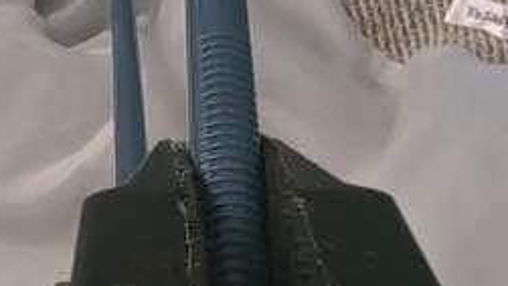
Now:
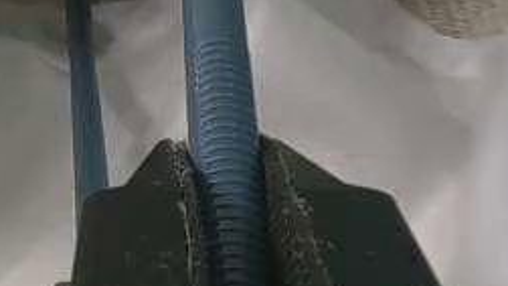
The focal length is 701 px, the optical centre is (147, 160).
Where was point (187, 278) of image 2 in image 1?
on the gripper
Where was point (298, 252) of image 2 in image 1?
on the gripper
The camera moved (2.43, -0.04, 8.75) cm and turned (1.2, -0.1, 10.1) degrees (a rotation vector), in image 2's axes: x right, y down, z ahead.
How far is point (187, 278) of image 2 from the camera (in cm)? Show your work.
Match in image 1: it moves with the camera, so can't triangulate
Depth ≈ 9.9 cm
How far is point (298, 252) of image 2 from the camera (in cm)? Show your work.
Match in image 1: it moves with the camera, so can't triangulate
Depth ≈ 10.8 cm
